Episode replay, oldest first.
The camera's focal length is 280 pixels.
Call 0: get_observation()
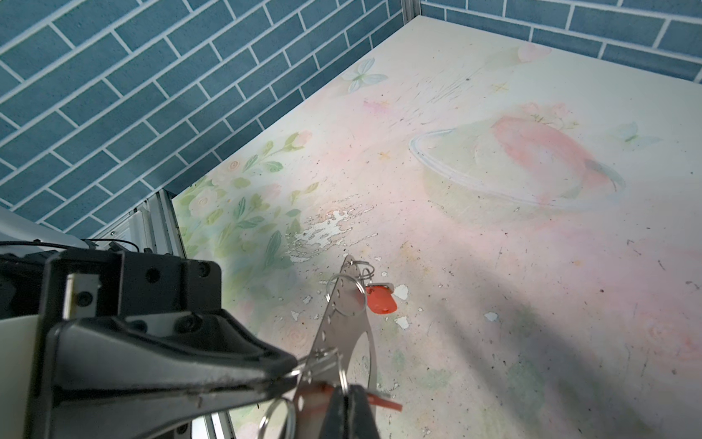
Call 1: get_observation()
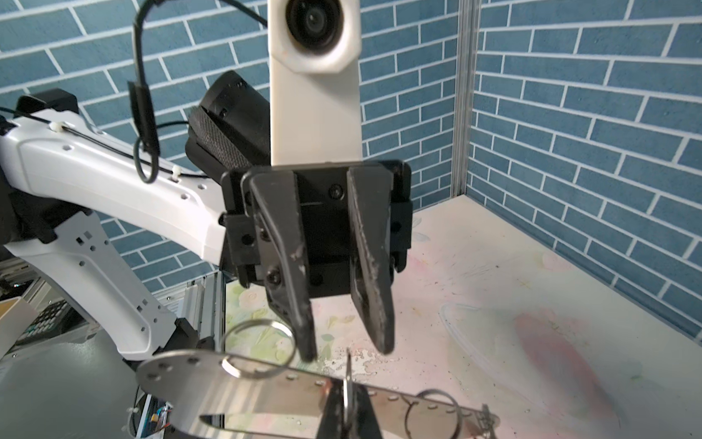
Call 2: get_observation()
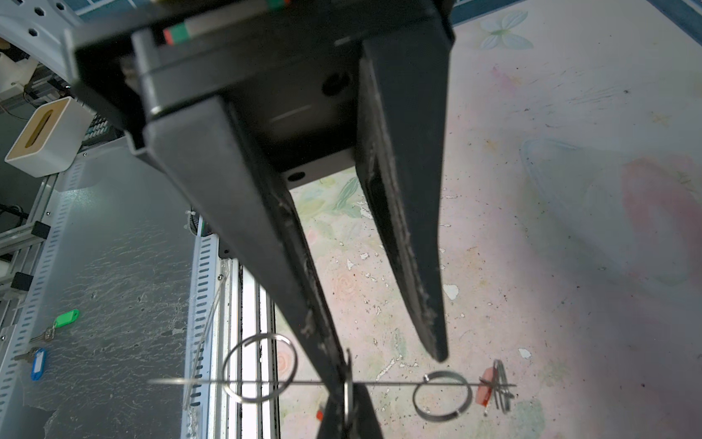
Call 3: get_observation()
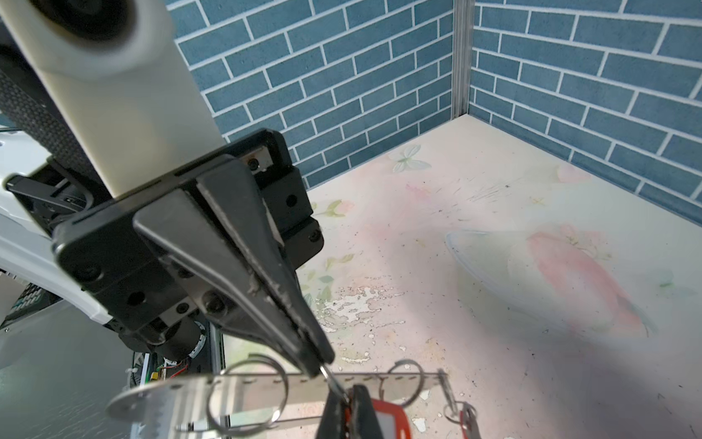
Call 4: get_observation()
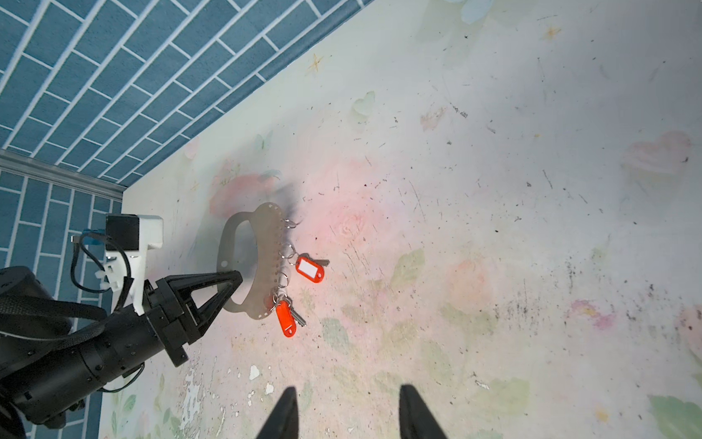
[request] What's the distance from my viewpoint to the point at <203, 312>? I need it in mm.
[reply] 303 mm
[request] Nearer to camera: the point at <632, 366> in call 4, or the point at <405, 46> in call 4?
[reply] the point at <632, 366> in call 4
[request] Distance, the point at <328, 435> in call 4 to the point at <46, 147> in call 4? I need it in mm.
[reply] 814 mm
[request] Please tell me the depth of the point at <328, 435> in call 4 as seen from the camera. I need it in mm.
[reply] 309 mm
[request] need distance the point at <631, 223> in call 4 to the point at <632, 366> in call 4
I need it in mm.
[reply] 103 mm
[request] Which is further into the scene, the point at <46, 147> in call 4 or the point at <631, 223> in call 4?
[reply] the point at <46, 147> in call 4
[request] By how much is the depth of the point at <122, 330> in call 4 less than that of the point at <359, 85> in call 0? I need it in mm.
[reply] 377 mm
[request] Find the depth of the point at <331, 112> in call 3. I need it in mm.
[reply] 679 mm
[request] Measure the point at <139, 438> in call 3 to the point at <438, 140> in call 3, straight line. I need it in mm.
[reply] 777 mm
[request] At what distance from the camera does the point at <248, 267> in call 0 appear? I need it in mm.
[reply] 437 mm
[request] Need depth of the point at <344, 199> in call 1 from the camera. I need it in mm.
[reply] 135 mm
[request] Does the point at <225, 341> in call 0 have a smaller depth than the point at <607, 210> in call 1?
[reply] yes
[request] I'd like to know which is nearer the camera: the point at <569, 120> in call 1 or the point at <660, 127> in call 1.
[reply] the point at <660, 127> in call 1
